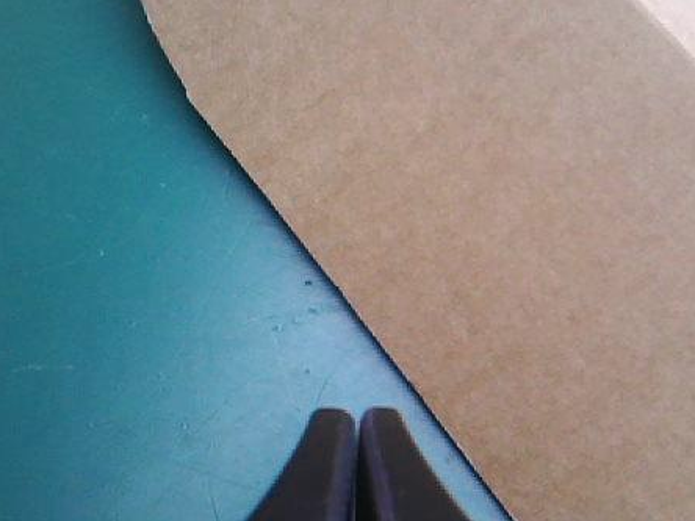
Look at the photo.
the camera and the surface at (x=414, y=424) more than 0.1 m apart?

Yes

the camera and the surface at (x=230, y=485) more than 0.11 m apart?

Yes

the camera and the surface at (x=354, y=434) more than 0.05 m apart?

Yes

